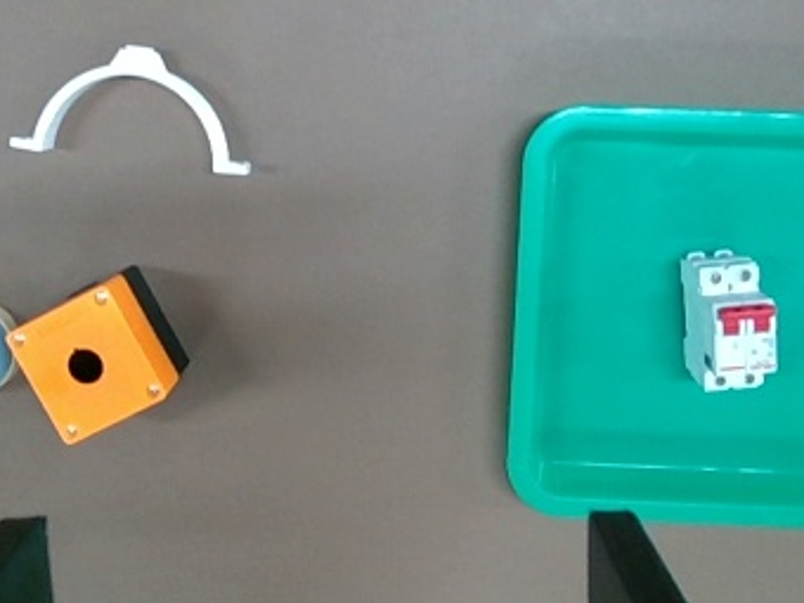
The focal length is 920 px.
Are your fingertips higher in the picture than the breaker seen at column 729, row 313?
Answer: No.
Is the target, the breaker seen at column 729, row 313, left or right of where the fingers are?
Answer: Should be right.
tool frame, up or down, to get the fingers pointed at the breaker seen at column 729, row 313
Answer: Go down.
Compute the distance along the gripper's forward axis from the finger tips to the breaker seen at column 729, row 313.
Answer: About 13.8 inches.
